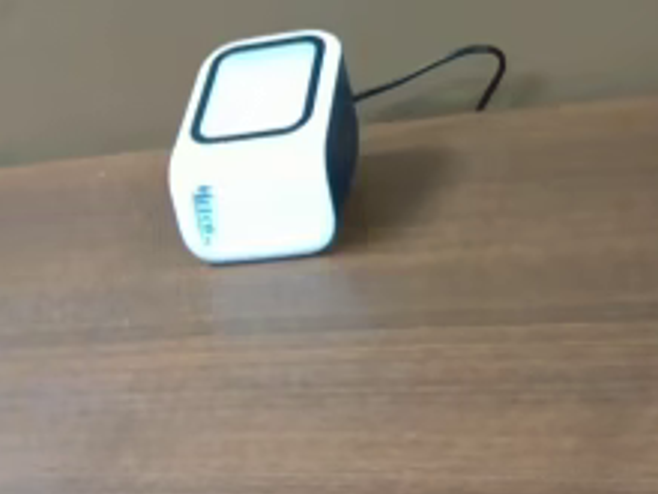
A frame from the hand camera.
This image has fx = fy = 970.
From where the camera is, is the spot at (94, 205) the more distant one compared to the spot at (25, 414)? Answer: Yes.
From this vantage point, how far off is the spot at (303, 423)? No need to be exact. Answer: About 16 in.
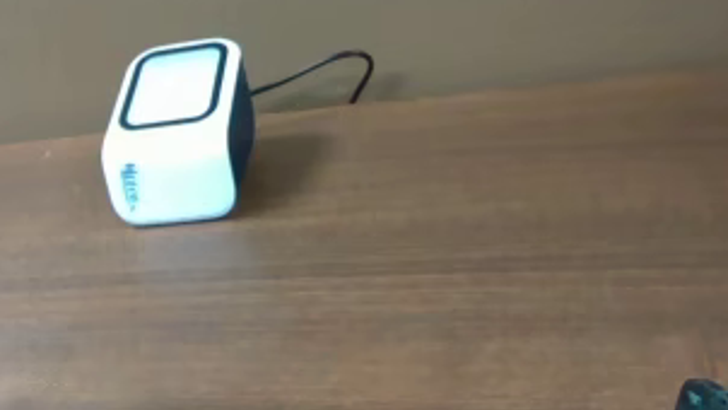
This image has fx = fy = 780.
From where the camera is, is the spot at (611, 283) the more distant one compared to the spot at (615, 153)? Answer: No.
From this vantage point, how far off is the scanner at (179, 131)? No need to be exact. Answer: About 20 in.
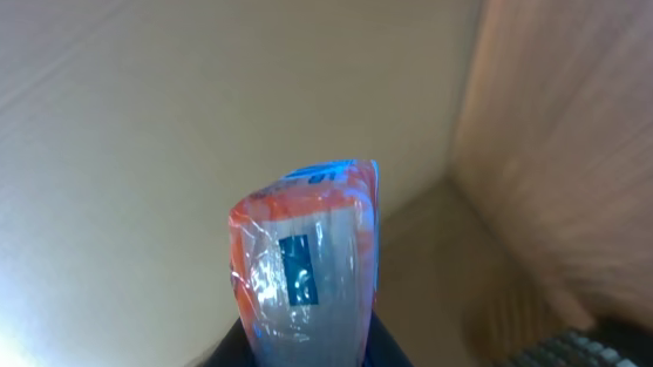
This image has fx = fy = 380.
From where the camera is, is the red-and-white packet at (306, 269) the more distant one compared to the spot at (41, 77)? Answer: No.
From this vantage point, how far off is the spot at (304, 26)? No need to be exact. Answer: About 9 in.
